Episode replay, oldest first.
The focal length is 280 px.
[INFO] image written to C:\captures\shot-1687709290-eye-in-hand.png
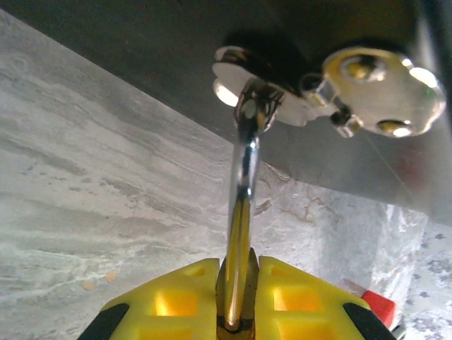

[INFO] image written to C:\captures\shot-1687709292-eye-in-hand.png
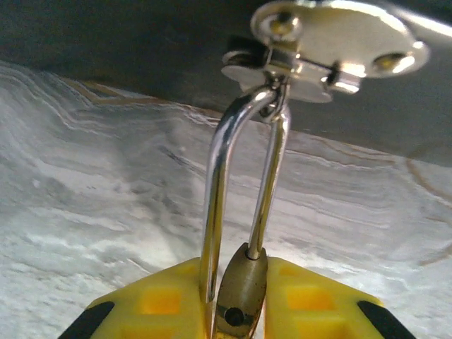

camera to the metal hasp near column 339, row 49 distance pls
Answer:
3.9 centimetres
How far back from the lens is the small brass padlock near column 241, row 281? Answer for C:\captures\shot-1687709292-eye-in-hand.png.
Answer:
7.4 centimetres
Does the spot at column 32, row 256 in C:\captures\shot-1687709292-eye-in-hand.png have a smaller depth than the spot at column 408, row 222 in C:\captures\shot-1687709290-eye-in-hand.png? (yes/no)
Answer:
yes
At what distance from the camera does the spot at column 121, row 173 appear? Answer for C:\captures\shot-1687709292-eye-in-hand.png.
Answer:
10.3 centimetres
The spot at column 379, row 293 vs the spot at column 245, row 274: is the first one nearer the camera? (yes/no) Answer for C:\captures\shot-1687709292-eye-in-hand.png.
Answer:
no
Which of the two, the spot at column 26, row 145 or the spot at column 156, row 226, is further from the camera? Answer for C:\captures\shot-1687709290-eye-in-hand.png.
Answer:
the spot at column 156, row 226
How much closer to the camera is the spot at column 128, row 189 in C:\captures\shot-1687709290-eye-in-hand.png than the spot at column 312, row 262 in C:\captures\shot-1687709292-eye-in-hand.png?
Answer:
2.2 centimetres
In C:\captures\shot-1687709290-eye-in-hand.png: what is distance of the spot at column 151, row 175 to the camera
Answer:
10.2 centimetres
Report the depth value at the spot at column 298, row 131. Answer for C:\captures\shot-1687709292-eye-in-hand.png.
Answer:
11.4 centimetres
